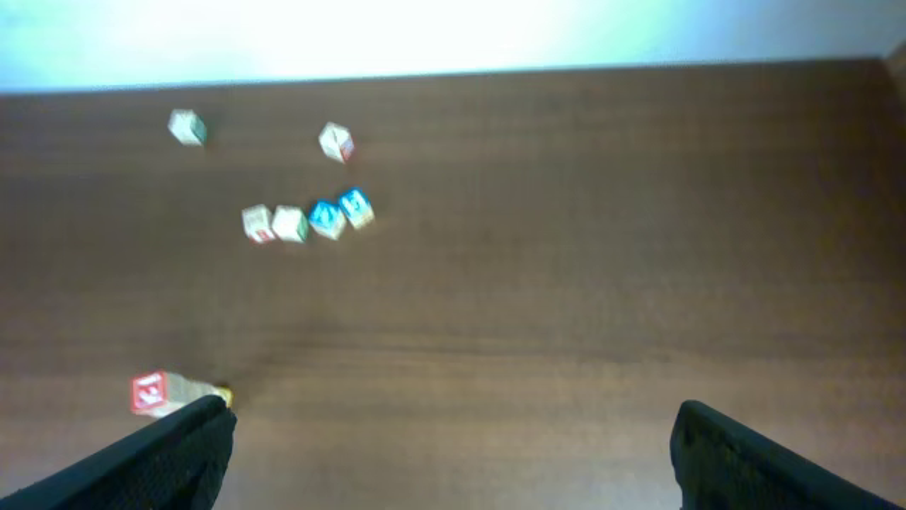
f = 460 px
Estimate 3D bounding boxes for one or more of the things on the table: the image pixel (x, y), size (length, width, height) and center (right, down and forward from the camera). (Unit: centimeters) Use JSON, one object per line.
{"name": "blue white cube", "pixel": [327, 218], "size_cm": [3.7, 3.6, 3.1], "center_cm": [-15.4, -4.0, 57.5]}
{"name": "white cube", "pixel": [288, 223], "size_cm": [3.8, 3.6, 3.1], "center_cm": [-20.1, -3.7, 57.5]}
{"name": "white cube", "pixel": [256, 218], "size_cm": [3.8, 3.4, 3.1], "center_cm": [-24.1, -3.7, 57.6]}
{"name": "blue white cube", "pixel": [356, 206], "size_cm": [3.6, 3.4, 3.2], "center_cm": [-12.1, -5.8, 58.1]}
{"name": "white cube", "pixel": [337, 143], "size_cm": [4.0, 3.6, 3.2], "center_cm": [-15.6, -14.9, 62.1]}

